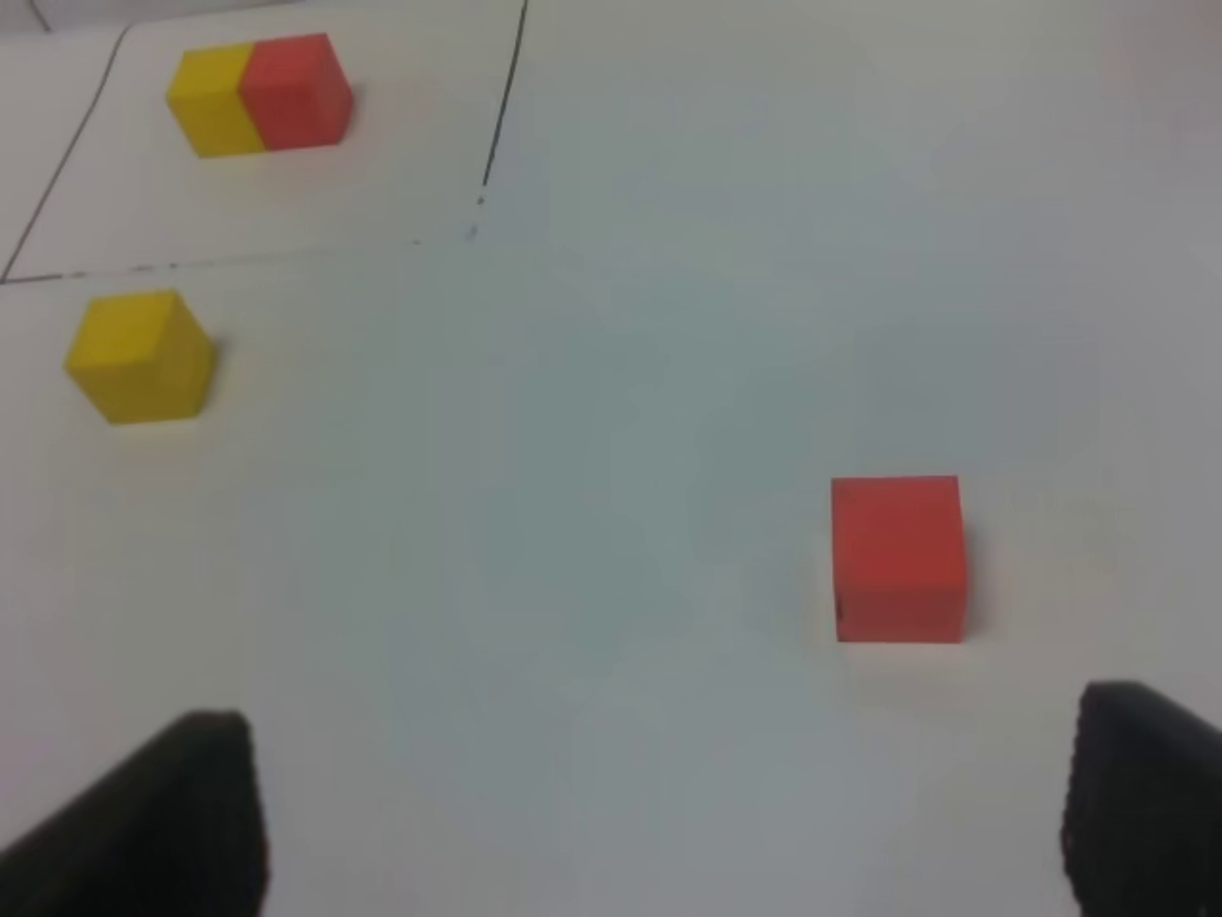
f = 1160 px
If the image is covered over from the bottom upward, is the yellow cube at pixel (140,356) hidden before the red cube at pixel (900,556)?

no

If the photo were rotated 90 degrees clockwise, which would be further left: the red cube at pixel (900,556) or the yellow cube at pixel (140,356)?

the red cube

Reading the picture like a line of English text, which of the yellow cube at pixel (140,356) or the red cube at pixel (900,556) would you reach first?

the yellow cube

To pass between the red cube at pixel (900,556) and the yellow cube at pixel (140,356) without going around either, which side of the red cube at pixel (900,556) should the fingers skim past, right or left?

left

